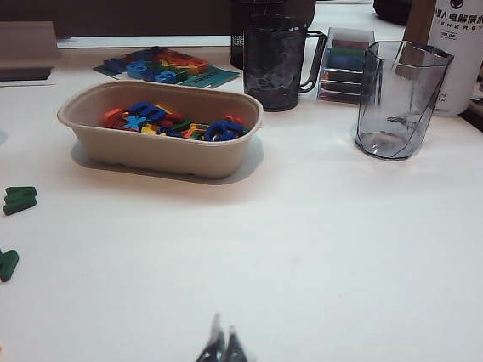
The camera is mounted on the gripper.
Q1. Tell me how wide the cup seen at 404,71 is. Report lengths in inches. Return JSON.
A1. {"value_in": 3}

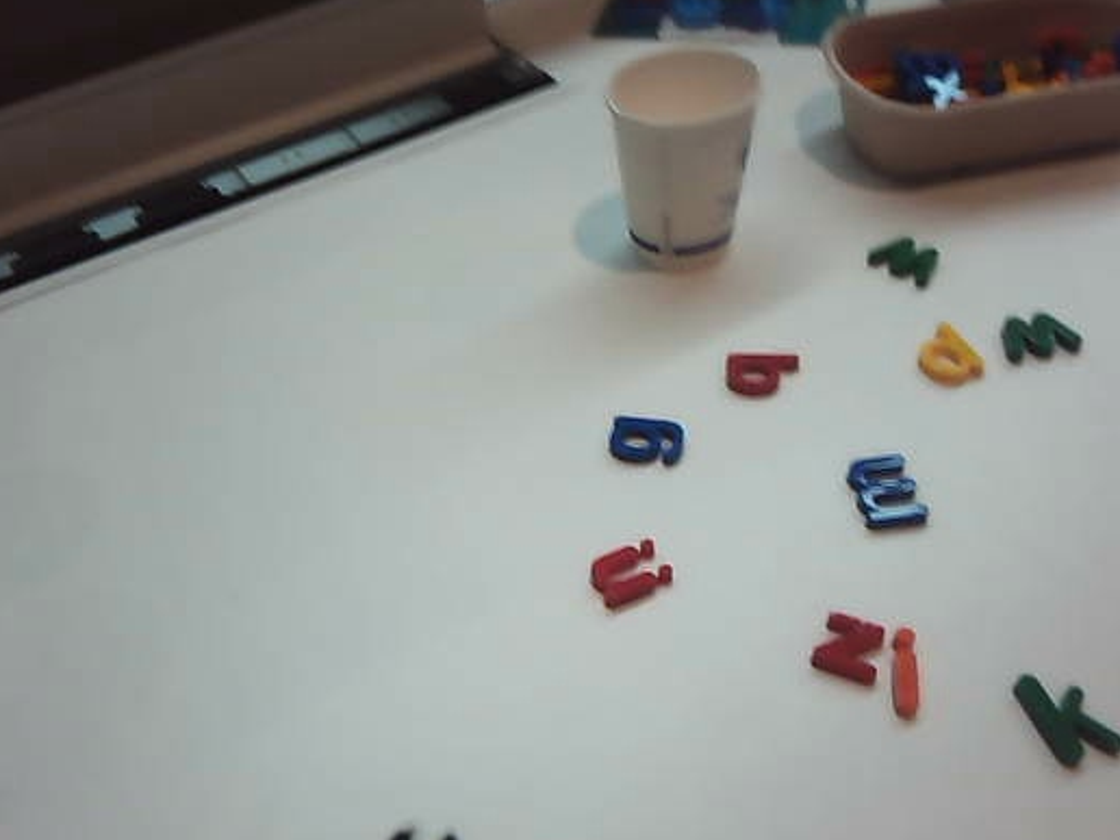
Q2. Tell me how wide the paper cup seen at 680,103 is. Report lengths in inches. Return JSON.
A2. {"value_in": 2}

